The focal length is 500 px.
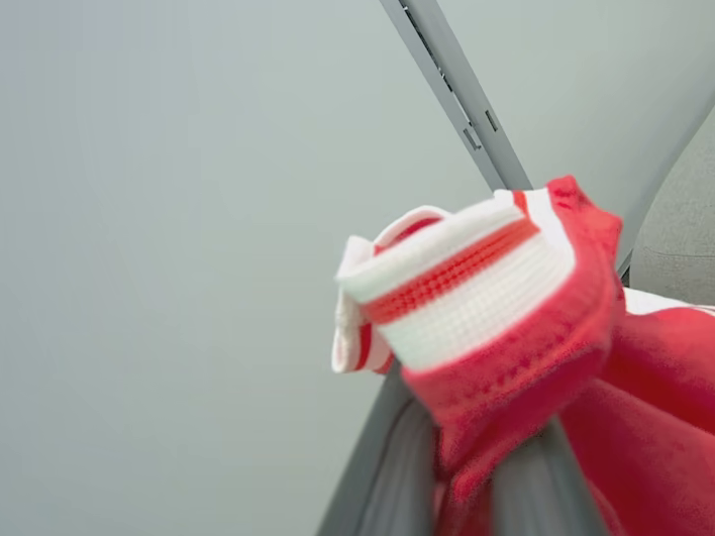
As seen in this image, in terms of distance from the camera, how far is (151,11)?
56.5cm

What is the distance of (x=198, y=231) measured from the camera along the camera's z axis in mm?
599

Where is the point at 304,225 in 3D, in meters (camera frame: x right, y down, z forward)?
(-0.065, -0.054, 0.656)

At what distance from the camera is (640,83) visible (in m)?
0.954

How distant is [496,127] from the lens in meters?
0.793

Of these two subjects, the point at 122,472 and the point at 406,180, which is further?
the point at 406,180

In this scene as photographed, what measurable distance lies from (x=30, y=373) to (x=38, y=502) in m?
0.135

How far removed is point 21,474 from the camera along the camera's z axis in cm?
52.9

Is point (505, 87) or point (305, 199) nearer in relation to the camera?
point (305, 199)

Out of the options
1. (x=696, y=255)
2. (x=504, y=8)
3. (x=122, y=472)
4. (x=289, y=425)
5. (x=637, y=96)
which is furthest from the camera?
(x=637, y=96)

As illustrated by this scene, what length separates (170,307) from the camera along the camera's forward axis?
0.588 metres

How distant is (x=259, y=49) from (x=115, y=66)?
6.15 inches

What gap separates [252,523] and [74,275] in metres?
0.363

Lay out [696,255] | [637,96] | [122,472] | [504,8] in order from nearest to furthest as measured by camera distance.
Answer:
1. [696,255]
2. [122,472]
3. [504,8]
4. [637,96]

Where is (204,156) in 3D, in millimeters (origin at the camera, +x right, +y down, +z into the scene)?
(-169, -125, 600)

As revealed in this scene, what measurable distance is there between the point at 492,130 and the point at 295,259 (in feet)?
1.284

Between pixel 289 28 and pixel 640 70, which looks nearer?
pixel 289 28

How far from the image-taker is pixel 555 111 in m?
0.851

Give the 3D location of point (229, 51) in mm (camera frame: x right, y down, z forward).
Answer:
(-142, -246, 606)

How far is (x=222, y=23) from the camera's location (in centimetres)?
60.1

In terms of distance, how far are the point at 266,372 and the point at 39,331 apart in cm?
23.5

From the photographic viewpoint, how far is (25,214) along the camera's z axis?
523 mm

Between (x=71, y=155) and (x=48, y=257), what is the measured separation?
0.103 m
